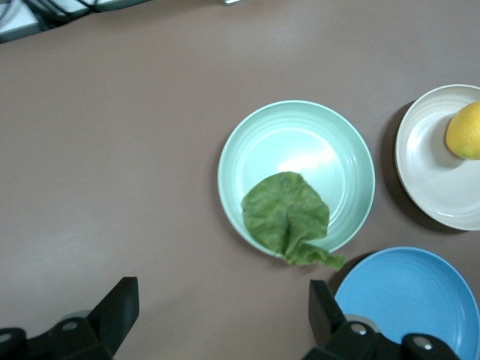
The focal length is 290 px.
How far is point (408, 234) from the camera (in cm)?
39.6
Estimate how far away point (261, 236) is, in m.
0.355
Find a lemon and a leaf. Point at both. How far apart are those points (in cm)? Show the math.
Lemon: pixel (462, 138), depth ≈ 37.9 cm
Leaf: pixel (286, 214), depth ≈ 37.3 cm
Gap in the image plane ≈ 25.3 cm
Depth gap = 37.9 - 37.3 = 0.6 cm
Distance = √(gap in the image plane² + depth gap²) = √(25.3² + 0.6²) = 25.3 cm
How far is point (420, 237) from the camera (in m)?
0.397
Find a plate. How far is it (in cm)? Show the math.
Position in the image: (440, 181)
Opposite edges: (437, 88), (437, 220)
Size in pixels = 220 - 88 = 132 px
True size ≈ 18.1 cm
Depth = focal length × true size / size in pixels = 290 × 18.1 / 132 = 39.8 cm
